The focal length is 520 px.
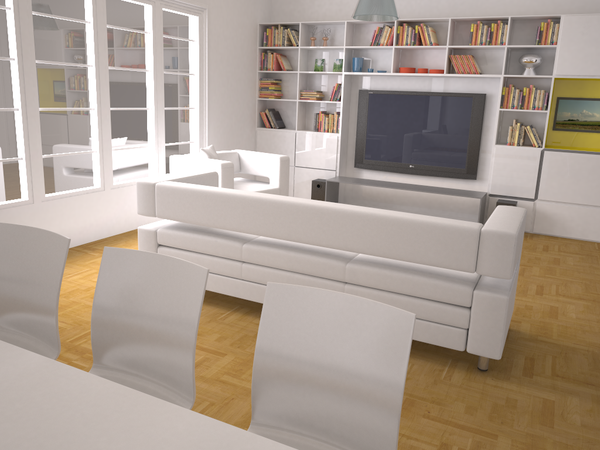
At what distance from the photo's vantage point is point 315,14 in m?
7.35

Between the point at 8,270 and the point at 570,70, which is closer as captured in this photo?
the point at 8,270

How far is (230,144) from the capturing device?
7146mm

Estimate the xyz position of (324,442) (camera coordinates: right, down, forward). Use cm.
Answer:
(8, 70, 158)

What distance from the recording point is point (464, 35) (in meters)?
6.43

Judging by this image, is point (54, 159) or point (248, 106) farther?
point (248, 106)

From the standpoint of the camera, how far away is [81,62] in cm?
486

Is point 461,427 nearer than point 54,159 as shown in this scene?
Yes

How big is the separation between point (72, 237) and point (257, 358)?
3932 mm

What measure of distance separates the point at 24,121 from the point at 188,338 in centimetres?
349

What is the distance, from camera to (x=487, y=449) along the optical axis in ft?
7.59

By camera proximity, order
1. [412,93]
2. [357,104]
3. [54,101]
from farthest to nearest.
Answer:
[357,104], [412,93], [54,101]

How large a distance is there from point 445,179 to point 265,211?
4138mm

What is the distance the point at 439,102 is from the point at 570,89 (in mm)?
1490

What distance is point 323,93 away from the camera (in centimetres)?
741

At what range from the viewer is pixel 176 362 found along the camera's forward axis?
5.84 ft

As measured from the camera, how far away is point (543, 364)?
10.1ft

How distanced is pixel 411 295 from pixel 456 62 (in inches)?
166

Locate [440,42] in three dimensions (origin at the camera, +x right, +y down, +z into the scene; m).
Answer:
(1.78, -2.17, 6.58)

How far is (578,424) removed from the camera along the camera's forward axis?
8.27 feet

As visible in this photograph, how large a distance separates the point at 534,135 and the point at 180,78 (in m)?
4.21

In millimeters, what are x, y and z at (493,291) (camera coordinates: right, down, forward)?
(1054, 422, 2836)

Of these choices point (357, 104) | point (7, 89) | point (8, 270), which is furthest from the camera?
point (357, 104)
